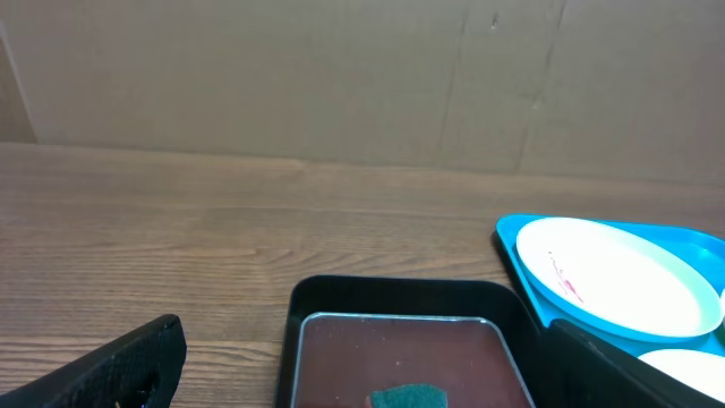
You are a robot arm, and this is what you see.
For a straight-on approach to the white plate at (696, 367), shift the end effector twenty-six centimetres right and seventeen centimetres down.
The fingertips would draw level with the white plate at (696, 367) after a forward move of thirteen centimetres.
